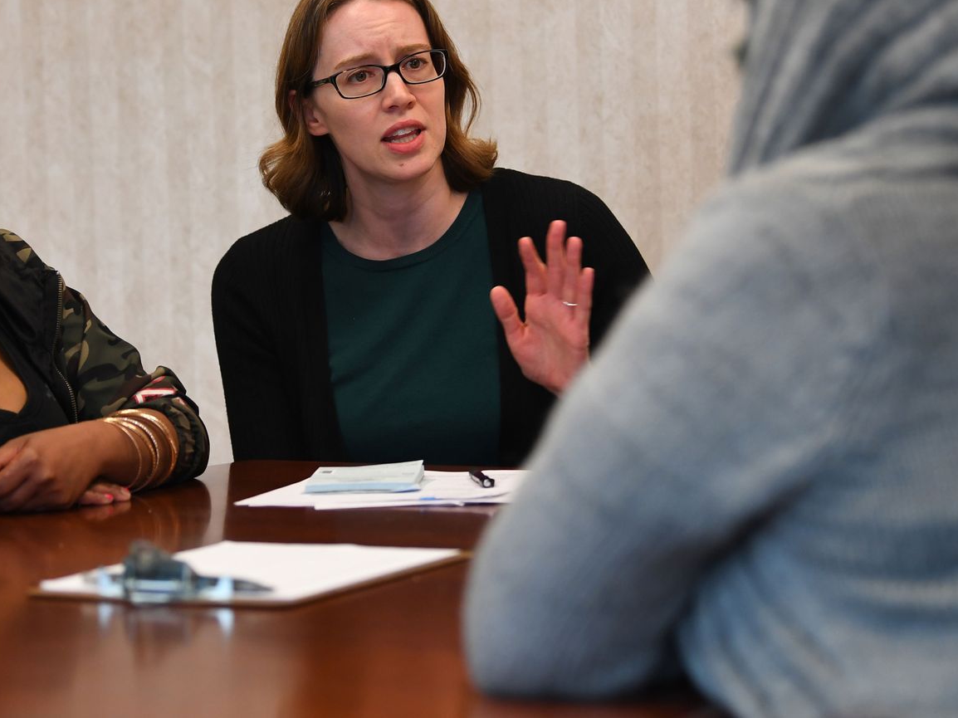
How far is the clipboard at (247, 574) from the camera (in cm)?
215.4
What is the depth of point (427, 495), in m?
2.434
